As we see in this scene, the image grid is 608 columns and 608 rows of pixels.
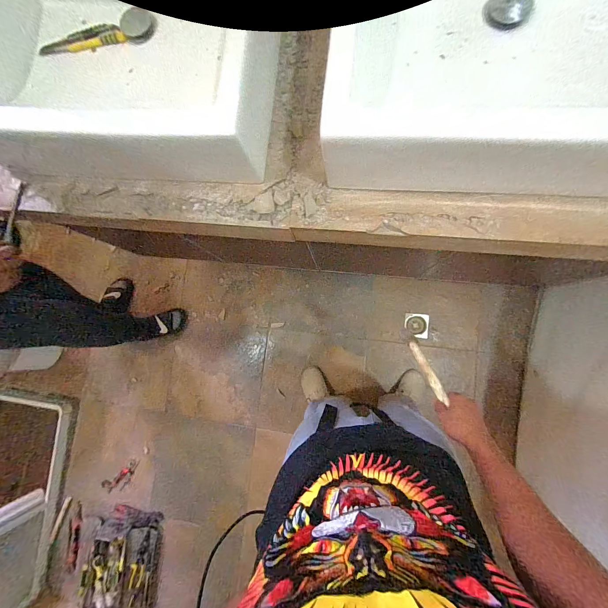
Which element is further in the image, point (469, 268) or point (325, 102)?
point (469, 268)

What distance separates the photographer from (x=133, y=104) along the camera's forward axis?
68.6 cm

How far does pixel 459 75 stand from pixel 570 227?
0.327m

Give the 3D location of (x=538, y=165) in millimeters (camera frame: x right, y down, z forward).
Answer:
(388, -229, 478)

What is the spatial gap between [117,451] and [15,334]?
2.419 feet

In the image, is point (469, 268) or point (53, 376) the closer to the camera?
point (469, 268)

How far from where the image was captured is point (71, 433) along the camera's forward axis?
1.542 meters

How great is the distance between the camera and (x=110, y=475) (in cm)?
147.7

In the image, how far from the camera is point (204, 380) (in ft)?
4.795

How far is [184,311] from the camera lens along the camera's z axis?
1444 millimetres

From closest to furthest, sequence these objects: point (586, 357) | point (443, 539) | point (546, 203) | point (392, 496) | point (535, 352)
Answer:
point (443, 539) < point (392, 496) < point (546, 203) < point (586, 357) < point (535, 352)

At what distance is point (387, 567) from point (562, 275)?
117.6 centimetres

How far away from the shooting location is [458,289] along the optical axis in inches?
49.27

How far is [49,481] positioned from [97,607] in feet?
2.101

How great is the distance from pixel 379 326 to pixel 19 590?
2.177m

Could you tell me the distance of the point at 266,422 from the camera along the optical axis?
4.509 ft

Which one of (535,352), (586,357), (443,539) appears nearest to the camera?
(443,539)

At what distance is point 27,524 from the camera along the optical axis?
144.1 cm

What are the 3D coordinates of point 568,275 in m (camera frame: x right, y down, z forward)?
(0.886, -0.097, 0.964)

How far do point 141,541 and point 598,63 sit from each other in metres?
2.183

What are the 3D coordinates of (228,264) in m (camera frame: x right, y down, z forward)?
(-0.374, -0.196, 1.431)

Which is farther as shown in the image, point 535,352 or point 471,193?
point 535,352

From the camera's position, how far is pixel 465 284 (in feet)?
4.082
